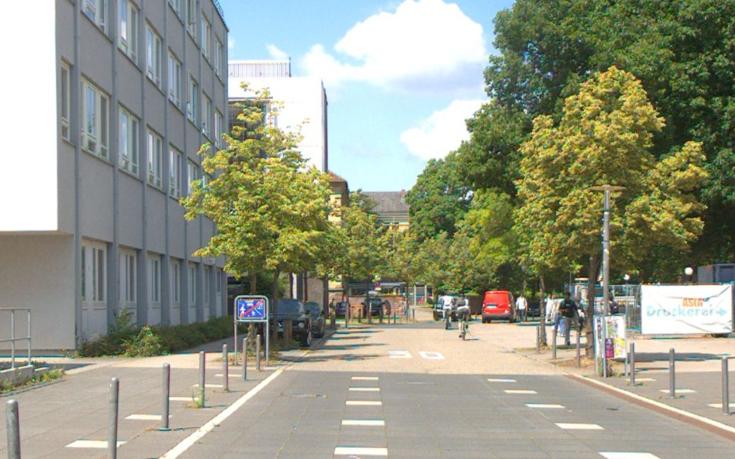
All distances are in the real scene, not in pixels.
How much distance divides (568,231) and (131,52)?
17095mm

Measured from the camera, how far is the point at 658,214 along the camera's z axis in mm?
28547

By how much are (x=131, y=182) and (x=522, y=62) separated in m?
24.3

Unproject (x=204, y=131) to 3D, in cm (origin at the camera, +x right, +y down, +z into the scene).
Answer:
(-795, -454, 5712)

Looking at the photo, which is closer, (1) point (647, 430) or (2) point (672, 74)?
(1) point (647, 430)

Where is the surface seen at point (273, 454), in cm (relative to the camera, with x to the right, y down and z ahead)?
(-97, 221, 1199)

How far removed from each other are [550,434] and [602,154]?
15475 millimetres

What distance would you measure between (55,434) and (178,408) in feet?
12.0

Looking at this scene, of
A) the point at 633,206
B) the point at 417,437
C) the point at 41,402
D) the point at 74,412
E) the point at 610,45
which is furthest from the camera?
the point at 610,45

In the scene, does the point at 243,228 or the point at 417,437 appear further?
the point at 243,228

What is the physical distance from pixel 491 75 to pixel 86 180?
2891 centimetres

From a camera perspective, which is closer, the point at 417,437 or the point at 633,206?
the point at 417,437

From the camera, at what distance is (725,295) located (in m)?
44.1

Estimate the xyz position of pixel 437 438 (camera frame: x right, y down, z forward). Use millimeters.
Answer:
(826, 2343, 13790)

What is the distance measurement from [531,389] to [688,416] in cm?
535

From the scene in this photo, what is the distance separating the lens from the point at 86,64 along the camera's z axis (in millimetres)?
32602

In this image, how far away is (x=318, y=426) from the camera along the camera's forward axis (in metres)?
14.9

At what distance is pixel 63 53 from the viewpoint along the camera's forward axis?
3015cm

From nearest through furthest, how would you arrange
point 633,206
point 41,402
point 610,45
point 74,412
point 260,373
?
point 74,412
point 41,402
point 260,373
point 633,206
point 610,45

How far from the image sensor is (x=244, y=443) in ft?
42.5

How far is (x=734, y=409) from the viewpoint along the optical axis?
16.7 meters

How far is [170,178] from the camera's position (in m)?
47.1

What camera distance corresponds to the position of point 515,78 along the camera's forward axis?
56.1 meters
